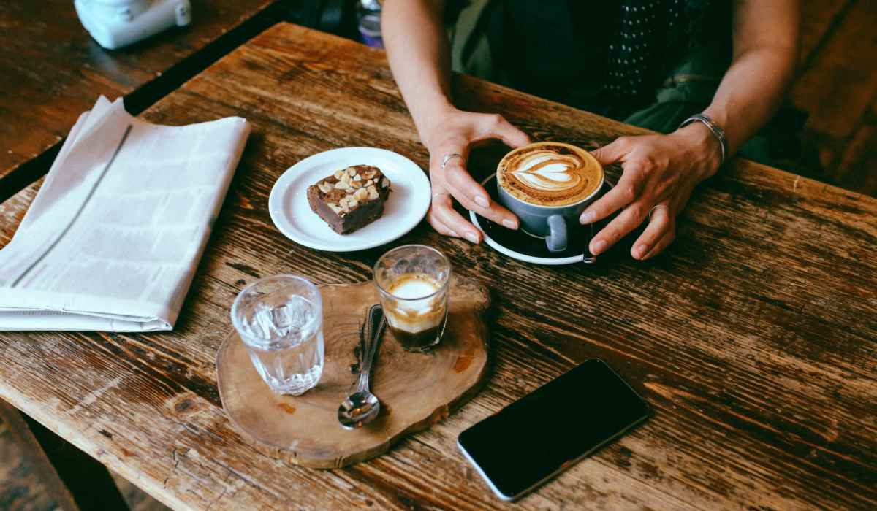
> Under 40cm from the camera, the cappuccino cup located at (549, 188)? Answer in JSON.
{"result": false}
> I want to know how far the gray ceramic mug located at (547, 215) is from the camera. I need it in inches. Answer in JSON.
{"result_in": 27.6}
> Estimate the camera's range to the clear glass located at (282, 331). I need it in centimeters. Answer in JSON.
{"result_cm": 66.1}
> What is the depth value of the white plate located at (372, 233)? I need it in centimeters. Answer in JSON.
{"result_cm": 75.4}
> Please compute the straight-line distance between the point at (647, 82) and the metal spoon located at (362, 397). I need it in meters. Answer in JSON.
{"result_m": 0.656}
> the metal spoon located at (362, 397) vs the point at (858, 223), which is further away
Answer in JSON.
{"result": "point at (858, 223)"}
